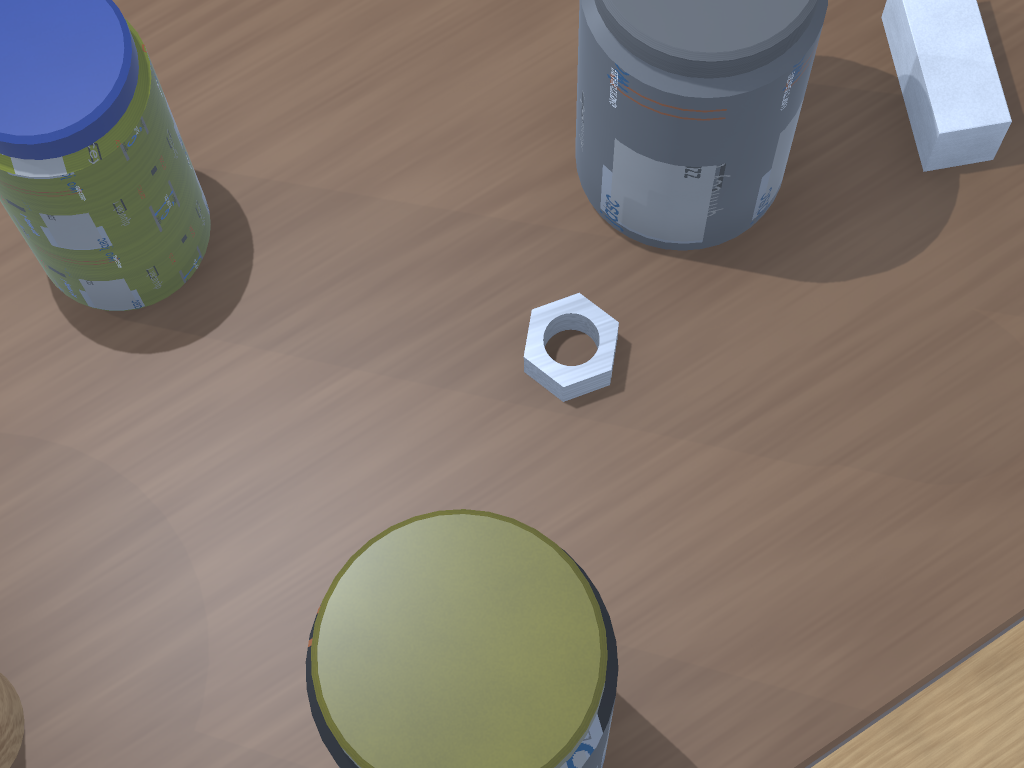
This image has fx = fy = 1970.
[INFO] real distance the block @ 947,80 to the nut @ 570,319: 16.5 centimetres
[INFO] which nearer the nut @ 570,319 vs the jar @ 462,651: the jar
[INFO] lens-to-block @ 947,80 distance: 72.8 centimetres
